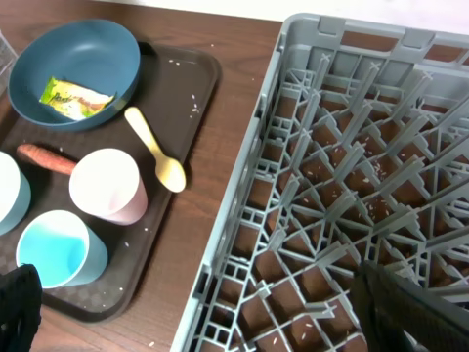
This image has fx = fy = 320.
Lateral offset direction of the spoon at column 170, row 172 relative to the TCP: left or right? -> left
How far in front of the tool tip does the brown serving tray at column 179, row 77 sit along the gripper's axis, ignoring sideways offset? -> 43.9 cm
What's the horizontal offset of the brown serving tray from the tool tip in this view? -> 2.1 cm to the left
In the approach direction, what's the distance between the fingertips and the spoon at column 170, row 172? -> 29.7 cm
